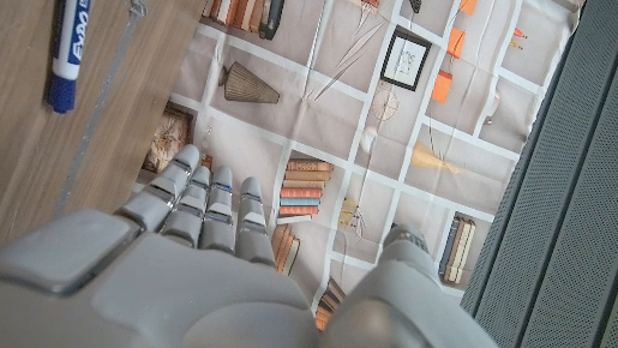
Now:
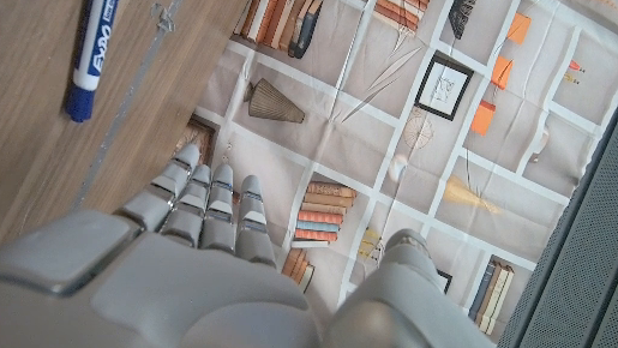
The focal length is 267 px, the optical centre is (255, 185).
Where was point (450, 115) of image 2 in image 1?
[413, 86]
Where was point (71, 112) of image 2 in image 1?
[53, 103]
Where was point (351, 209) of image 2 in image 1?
[329, 182]
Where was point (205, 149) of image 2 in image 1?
[184, 136]
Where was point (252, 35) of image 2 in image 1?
[222, 17]
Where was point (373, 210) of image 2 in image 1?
[349, 181]
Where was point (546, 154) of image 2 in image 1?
[498, 115]
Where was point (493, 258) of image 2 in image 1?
[457, 214]
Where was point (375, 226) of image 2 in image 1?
[352, 195]
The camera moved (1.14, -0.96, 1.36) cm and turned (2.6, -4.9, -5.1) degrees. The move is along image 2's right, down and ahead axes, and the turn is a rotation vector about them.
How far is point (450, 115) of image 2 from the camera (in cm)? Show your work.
Same point in image 1: (413, 86)
Lens distortion: small, but non-square pixels can throw off triangulation
Estimated depth ≈ 59.1 cm
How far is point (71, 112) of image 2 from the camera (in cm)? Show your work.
Same point in image 1: (53, 103)
Lens distortion: small, but non-square pixels can throw off triangulation
Estimated depth ≈ 21.3 cm
